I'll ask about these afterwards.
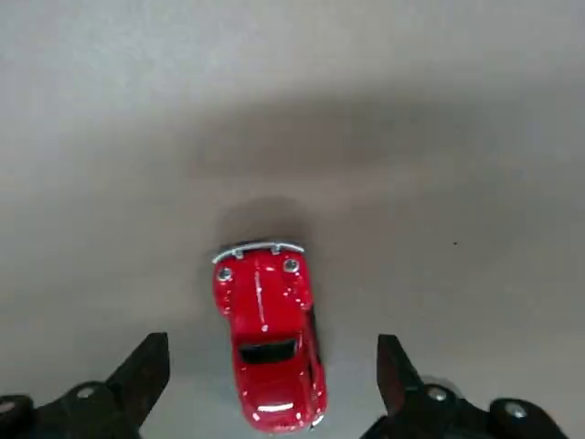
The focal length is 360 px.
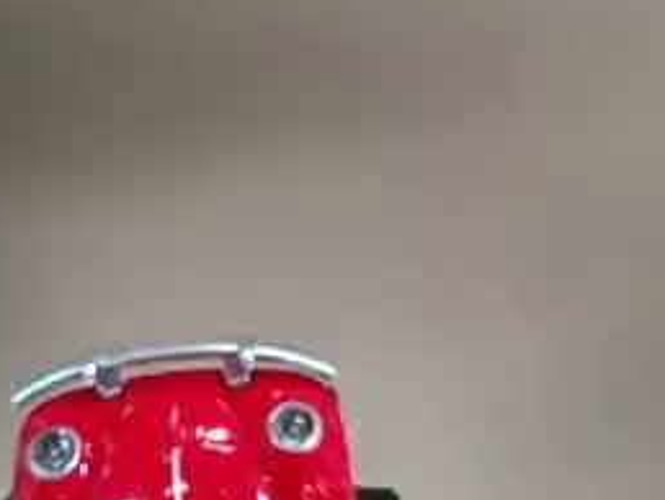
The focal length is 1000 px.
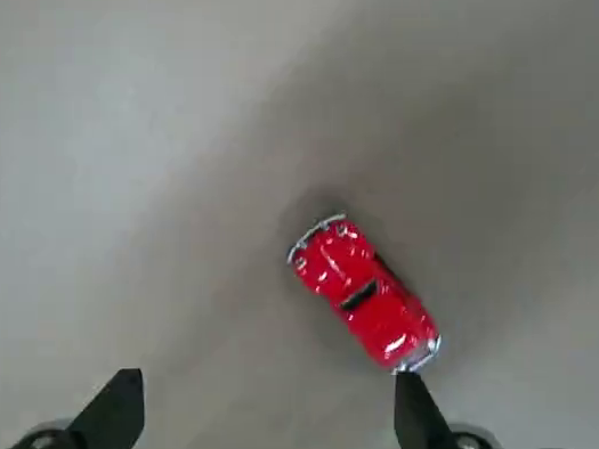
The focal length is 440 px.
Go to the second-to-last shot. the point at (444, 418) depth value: 50cm
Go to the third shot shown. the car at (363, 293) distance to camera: 25cm
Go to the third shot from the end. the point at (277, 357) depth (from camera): 16cm
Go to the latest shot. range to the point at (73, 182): 26cm
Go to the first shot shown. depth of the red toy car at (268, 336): 16cm
